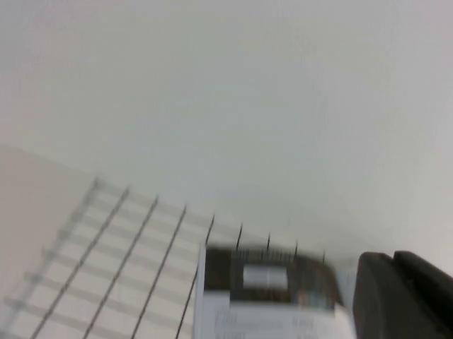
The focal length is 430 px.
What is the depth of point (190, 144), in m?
0.61
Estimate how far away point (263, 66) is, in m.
0.51
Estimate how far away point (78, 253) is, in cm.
57.8
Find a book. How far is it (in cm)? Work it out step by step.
Location: (258, 293)
Edge pixels: (196, 292), (339, 292)
Apparent size = 339 − 196 = 143 px
Actual size ≈ 21.7 cm
Depth = focal length × actual size ÷ apparent size = 430 × 21.7 ÷ 143 = 65.3 cm
